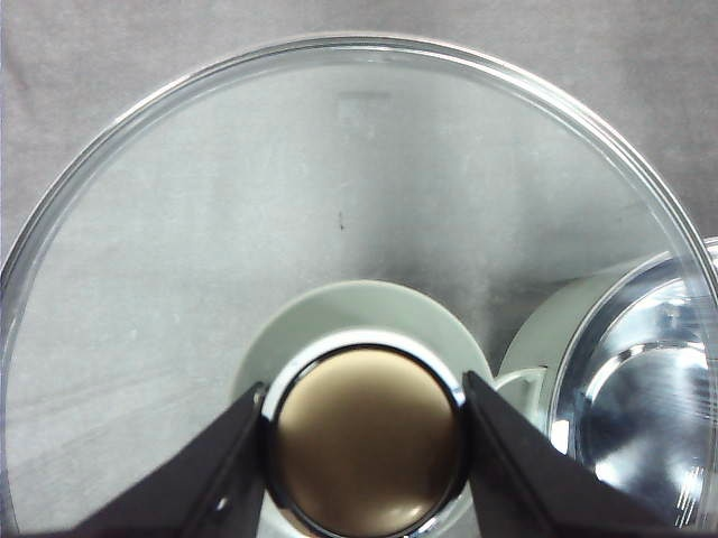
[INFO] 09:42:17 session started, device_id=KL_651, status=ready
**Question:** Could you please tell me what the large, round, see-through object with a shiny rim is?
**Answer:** A glass lid

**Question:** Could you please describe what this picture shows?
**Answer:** A dark gripper is at the bronze-coloured knob of a clear glass lid, with pale, rounded items and a shiny metal interior visible beneath it on a grey surface.

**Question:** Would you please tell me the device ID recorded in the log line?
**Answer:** The device ID is KL_651.

**Question:** Tell me which of the lid knob at (367, 438) and the spot at (143, 383) is more distant from the lens.
**Answer:** the spot at (143, 383)

